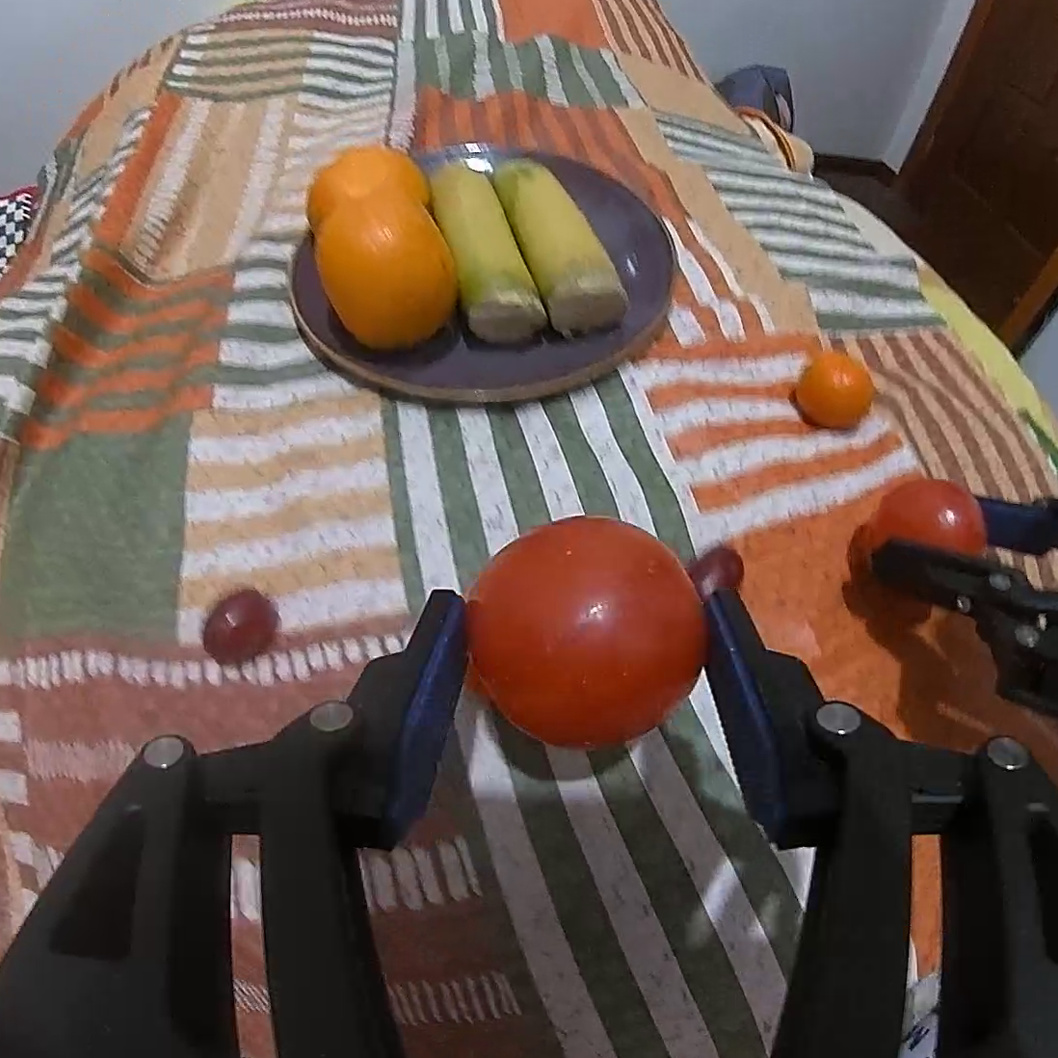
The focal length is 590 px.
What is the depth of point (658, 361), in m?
0.258
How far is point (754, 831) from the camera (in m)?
0.139
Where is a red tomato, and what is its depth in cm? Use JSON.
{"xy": [584, 643], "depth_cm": 10.1}
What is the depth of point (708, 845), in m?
0.136
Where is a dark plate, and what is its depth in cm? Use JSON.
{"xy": [633, 254], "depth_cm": 29.7}
